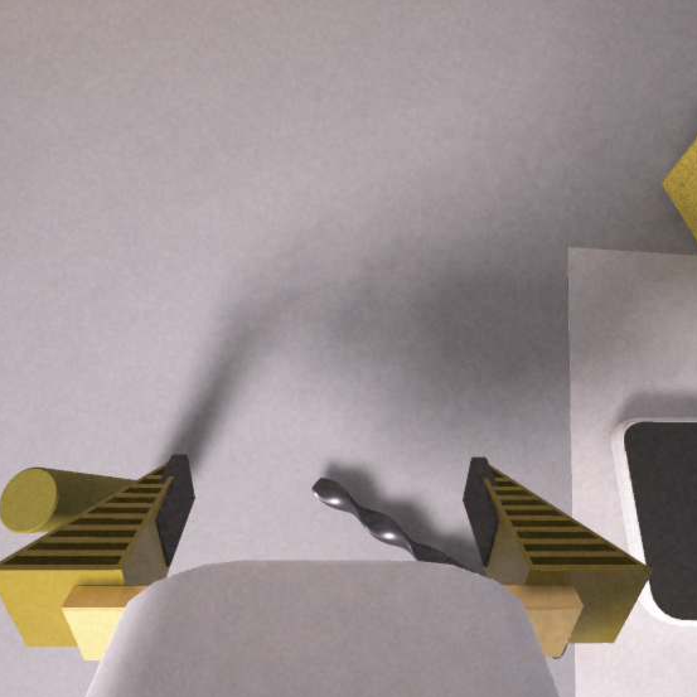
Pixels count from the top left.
| the cylinder at [52, 498] distance to camera (metres) | 0.12 |
| distance camera to pixel [354, 541] (metres) | 0.18 |
| pixel [528, 193] observed depth (metres) | 0.23 |
| greater camera distance (pixel [440, 546], pixel [269, 330]) | pixel [269, 330] |
| camera range to pixel [611, 411] (metres) | 0.19 |
| measured distance pixel [596, 480] to the cylinder at [52, 498] (metres) | 0.19 |
| estimated depth of pixel [596, 480] (metres) | 0.18 |
